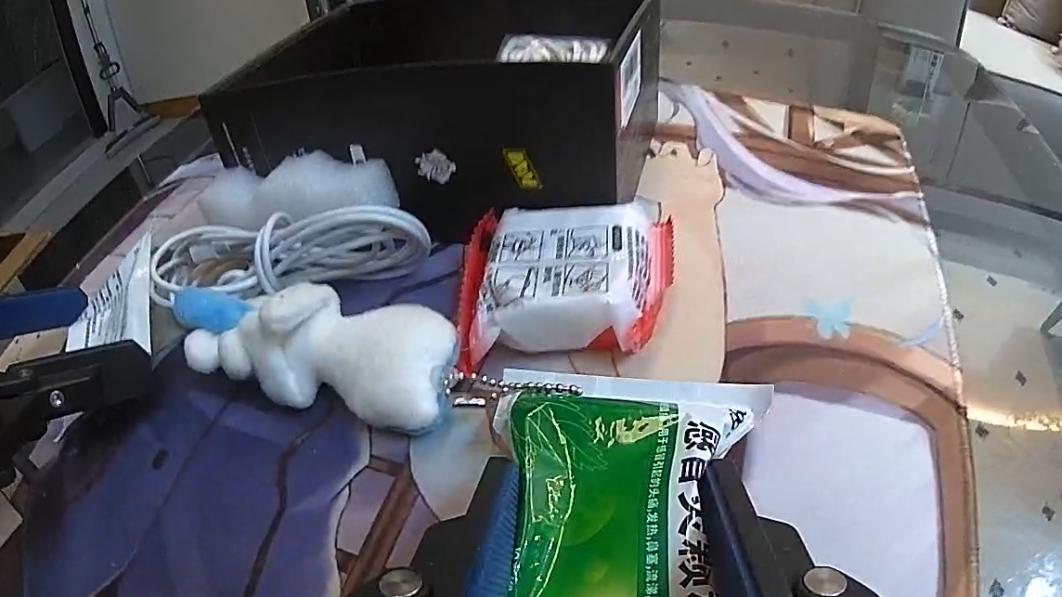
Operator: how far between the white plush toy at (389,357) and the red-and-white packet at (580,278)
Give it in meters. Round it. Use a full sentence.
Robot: The vector from the white plush toy at (389,357) to the red-and-white packet at (580,278) has a length of 0.06 m.
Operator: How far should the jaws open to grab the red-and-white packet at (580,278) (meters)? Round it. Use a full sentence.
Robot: In reality, the red-and-white packet at (580,278) is 0.07 m wide.
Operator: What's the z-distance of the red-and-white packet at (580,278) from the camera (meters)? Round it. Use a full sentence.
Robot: The red-and-white packet at (580,278) lies at roughly 0.16 m from the camera.
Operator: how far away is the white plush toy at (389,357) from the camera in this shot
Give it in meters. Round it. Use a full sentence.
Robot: In camera coordinates, the white plush toy at (389,357) has a depth of 0.14 m.
